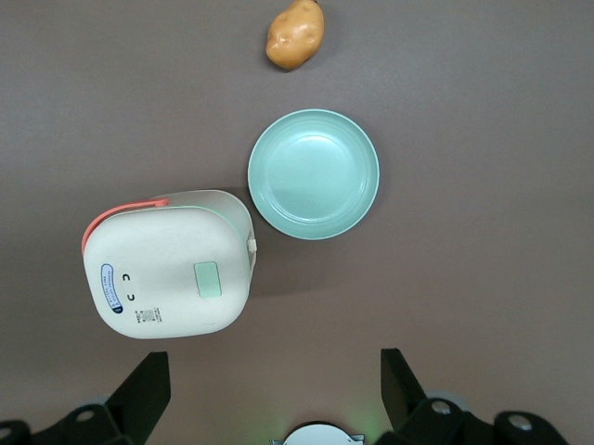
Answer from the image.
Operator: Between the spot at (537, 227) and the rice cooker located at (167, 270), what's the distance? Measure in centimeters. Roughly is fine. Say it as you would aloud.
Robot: fifty-nine centimetres
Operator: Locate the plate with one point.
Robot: (315, 172)
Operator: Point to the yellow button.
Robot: yellow button not found
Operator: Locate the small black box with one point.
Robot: can't see any small black box
